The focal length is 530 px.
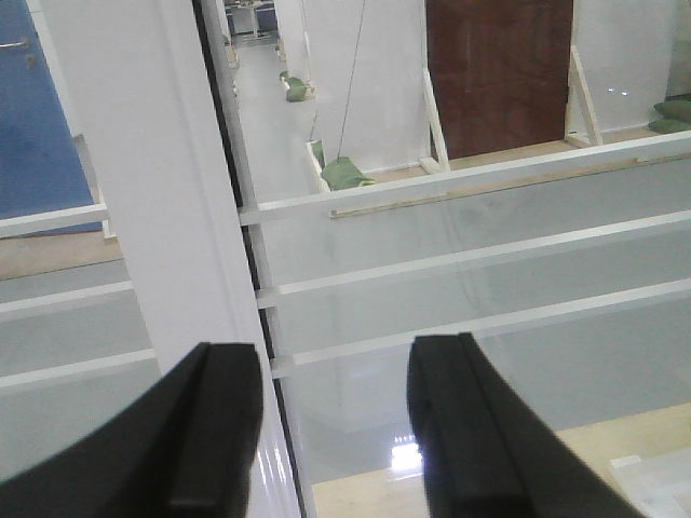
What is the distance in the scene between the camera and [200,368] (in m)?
0.10

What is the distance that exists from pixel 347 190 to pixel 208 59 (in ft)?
0.41

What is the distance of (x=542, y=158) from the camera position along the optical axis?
0.38 m

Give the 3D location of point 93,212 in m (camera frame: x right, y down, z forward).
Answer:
(-0.186, -0.018, 0.423)

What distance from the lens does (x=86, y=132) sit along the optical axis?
1.136ft

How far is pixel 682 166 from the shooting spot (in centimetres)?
38.4

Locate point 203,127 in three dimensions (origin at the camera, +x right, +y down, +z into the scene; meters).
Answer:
(-0.078, -0.066, 0.331)

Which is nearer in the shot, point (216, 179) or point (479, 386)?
point (479, 386)

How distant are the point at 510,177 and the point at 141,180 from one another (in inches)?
10.16

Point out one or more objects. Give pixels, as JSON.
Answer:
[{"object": "brown door", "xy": [498, 69]}]

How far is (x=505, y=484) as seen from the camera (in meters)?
0.07

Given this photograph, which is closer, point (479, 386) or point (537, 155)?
point (479, 386)

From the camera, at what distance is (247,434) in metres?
0.09

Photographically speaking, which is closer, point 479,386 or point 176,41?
point 479,386

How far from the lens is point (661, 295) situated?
43.7cm

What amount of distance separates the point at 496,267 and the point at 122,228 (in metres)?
0.27

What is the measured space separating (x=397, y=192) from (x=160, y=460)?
332 millimetres

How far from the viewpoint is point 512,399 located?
0.303 feet
